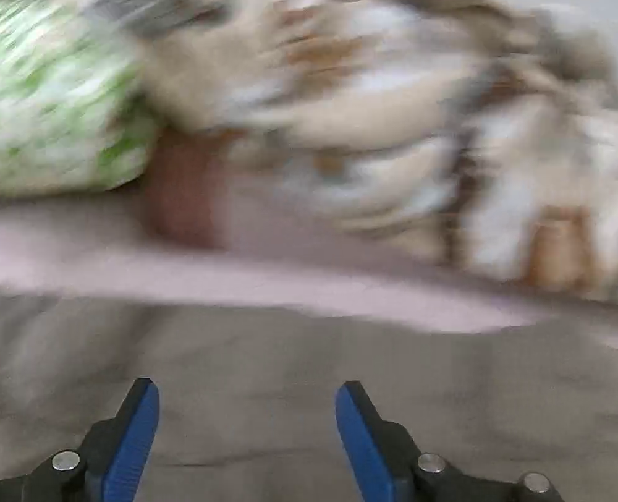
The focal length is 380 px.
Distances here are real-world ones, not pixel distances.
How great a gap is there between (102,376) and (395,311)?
28.0 cm

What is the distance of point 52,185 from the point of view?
0.971ft

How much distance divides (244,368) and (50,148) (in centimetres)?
24.8

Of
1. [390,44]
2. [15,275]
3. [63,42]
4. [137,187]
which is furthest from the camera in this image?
[137,187]

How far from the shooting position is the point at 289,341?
0.181 metres

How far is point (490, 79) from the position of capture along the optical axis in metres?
0.344

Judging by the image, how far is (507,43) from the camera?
1.219 ft

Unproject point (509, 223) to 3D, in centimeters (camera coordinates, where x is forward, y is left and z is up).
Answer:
(36.6, -21.5, 3.3)

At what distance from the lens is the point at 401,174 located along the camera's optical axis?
0.343m

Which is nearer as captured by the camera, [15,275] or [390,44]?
[15,275]

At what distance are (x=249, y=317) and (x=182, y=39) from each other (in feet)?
0.771

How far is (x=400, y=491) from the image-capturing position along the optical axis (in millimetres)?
68

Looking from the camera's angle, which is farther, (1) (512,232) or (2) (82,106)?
(1) (512,232)

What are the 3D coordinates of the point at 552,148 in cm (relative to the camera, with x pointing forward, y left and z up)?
(36.2, -28.4, 12.2)

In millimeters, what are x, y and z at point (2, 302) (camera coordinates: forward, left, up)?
(179, 190, -28)

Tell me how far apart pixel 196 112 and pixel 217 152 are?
55 millimetres

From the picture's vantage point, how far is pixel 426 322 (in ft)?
1.170

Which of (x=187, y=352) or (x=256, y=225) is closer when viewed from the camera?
(x=187, y=352)

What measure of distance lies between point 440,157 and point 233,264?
0.234 m

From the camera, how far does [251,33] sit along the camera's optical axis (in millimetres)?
300

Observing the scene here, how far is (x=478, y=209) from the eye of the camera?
0.366 m

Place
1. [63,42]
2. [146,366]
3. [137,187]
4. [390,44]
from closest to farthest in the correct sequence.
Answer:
[146,366], [63,42], [390,44], [137,187]

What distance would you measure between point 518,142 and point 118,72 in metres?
0.391
